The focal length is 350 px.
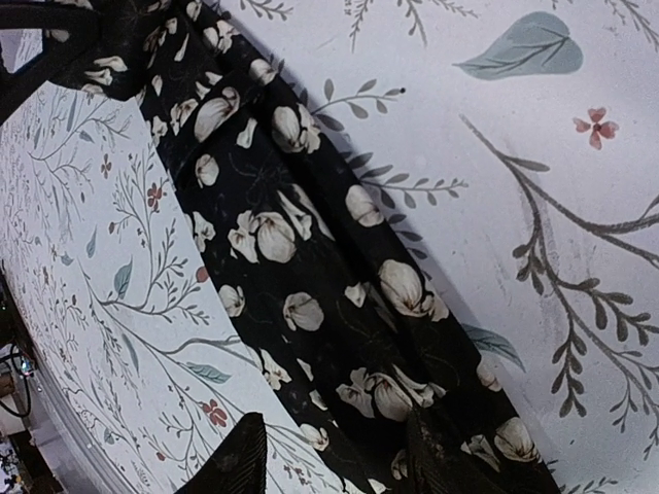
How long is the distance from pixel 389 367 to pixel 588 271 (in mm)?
59

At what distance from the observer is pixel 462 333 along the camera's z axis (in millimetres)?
86

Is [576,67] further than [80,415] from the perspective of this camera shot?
No

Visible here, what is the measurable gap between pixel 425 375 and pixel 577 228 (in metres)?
0.056

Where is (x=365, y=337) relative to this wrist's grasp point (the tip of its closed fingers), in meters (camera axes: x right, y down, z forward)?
(0.008, -0.027, 0.001)

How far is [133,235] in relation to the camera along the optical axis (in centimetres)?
16.0

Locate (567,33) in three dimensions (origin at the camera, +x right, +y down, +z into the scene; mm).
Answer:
(62, -55, 66)

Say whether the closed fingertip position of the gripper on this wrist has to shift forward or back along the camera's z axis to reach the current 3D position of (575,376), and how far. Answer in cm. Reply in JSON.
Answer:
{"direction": "back", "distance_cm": 1.9}

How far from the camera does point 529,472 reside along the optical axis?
0.253 ft

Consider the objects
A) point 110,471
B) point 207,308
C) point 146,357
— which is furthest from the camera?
point 110,471

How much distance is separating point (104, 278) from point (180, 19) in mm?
152

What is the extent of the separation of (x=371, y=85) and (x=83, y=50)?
0.439 feet

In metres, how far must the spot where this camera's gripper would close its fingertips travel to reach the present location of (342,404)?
0.007

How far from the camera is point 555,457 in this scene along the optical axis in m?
0.077

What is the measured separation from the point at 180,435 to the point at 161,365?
0.145 ft

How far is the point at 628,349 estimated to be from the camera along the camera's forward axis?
0.218 ft

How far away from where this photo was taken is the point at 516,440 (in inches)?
3.09

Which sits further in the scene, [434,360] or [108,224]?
[108,224]

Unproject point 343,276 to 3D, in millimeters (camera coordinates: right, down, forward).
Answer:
(3, 9, 95)

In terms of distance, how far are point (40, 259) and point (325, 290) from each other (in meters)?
0.327

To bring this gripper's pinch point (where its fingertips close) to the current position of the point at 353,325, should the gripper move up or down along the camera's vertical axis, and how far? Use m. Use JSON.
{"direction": "up", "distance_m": 0.030}

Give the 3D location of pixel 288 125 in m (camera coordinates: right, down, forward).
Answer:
(-0.013, -0.036, 0.102)

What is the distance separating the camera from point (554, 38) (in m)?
0.068

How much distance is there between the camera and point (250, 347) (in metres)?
0.118

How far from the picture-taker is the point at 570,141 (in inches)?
2.77

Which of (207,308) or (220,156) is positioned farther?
(207,308)

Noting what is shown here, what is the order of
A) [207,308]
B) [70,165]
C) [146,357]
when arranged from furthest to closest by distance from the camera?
[70,165]
[146,357]
[207,308]
